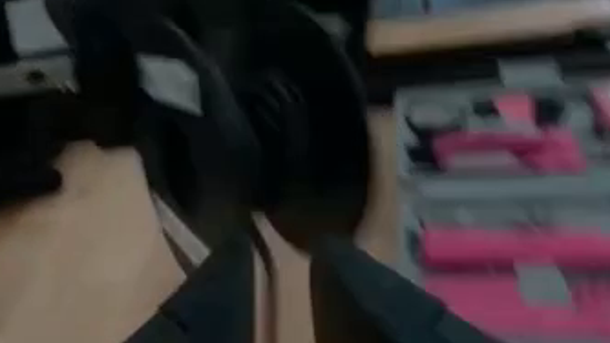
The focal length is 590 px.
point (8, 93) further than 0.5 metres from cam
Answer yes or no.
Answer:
No.
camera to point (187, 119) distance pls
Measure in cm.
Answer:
That's 18.1 centimetres.
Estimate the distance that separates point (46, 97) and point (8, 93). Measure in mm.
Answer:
15 millimetres or so.
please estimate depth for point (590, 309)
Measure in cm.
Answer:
Approximately 30.9 centimetres.
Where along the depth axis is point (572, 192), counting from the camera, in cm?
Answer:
About 37.5 centimetres from the camera.
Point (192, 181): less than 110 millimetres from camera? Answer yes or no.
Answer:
No.
